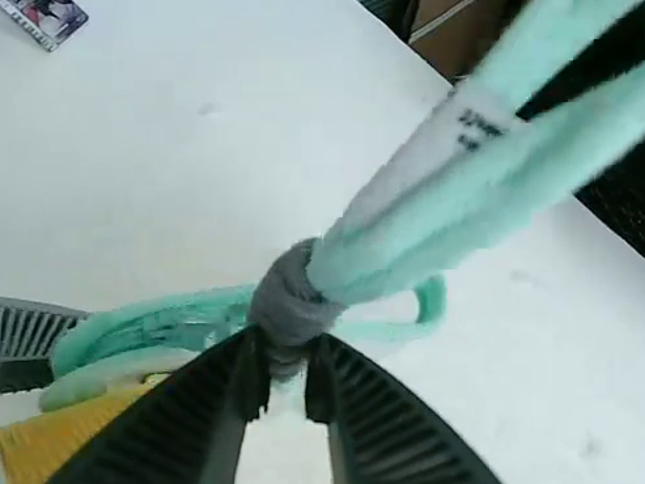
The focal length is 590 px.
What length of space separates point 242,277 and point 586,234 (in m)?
0.280

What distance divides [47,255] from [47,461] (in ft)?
0.845

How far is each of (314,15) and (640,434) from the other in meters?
0.431

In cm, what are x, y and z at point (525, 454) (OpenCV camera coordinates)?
(13.2, 13.9, 38.7)

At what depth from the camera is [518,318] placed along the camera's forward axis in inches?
17.14

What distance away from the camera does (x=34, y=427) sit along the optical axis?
0.161m

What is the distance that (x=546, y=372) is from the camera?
0.418 m

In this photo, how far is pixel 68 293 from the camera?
378 millimetres

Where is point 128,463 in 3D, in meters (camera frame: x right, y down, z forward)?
(-0.029, 0.033, 0.088)

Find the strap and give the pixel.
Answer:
(537, 66)

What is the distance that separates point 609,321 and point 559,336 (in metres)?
0.046

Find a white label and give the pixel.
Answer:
(471, 131)

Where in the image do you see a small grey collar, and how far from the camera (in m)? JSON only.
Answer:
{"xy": [285, 304], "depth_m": 0.124}

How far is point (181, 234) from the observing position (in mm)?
416

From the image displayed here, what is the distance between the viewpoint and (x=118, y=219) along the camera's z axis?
0.411 metres

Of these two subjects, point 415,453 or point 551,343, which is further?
point 551,343

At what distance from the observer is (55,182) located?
0.414 meters

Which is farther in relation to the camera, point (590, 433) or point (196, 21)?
point (196, 21)

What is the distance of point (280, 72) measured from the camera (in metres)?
0.507

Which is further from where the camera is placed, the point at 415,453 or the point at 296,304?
the point at 296,304
